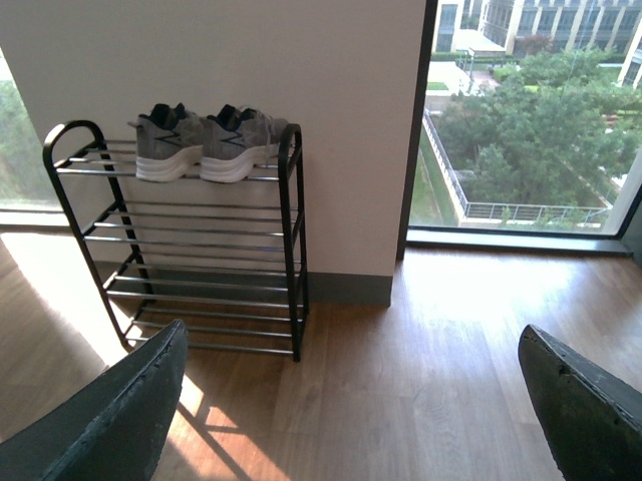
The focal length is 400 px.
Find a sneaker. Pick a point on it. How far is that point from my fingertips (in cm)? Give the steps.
Where the fingertips would meet: at (352, 334), depth ~ 10.0 cm
Sneaker: at (239, 139), depth ~ 69.2 cm
Forward = object depth - fingertip depth = 69.2 - 10.0 = 59.2 cm
Right of the fingertips ~ -15.0 cm
Down from the fingertips ~ -20.6 cm
Distance = sqrt(forward**2 + right**2 + down**2) = sqrt(59.2**2 + (-15.0)**2 + (-20.6)**2) = 64.5 cm
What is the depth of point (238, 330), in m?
1.088
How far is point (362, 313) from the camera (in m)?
1.160
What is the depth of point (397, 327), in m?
1.118
